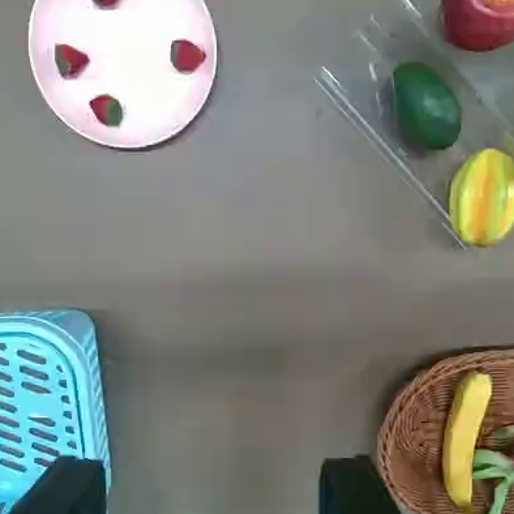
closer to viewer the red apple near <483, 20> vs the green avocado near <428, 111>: red apple
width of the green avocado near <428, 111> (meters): 0.06
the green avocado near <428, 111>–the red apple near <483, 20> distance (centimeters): 10
